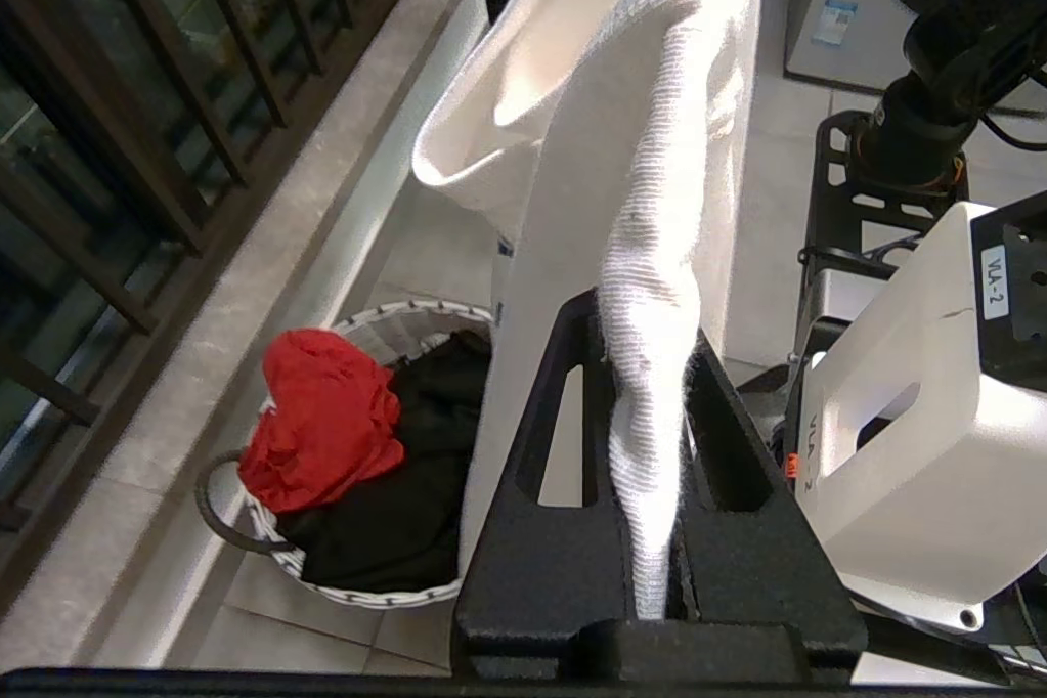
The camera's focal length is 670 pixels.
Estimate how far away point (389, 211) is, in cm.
119.6
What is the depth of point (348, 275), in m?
1.101
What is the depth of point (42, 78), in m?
0.650
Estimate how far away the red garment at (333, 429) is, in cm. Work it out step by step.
True span: about 15.9 cm
Endpoints: (263, 413), (401, 445)
Apparent span = sqrt((401 - 263)^2 + (445 - 413)^2) = 142 px
Distance from the camera = focal length * true span / apparent span = 670 * 15.9 / 142 = 75.0 cm
